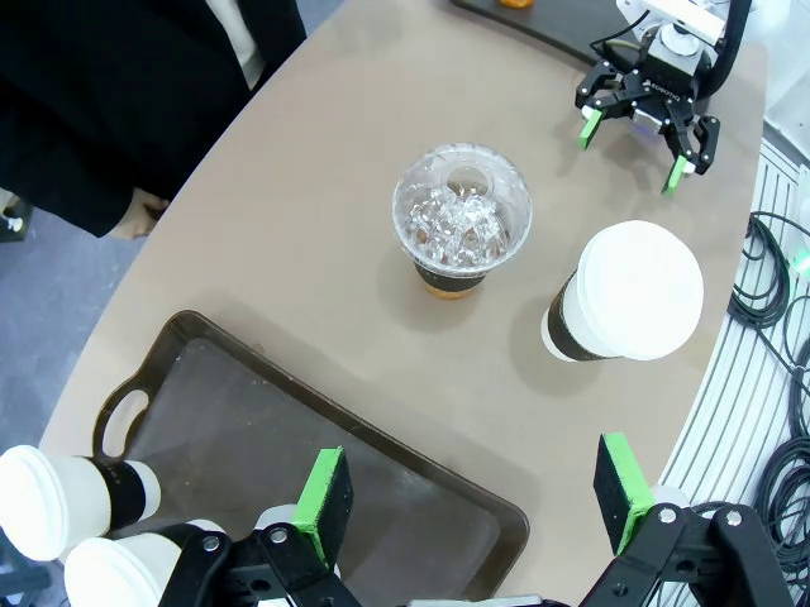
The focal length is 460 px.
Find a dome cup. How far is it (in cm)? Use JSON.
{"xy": [462, 221], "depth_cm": 26.7}
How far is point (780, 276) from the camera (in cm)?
54.9
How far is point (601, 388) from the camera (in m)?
0.41
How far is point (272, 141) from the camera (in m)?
0.47
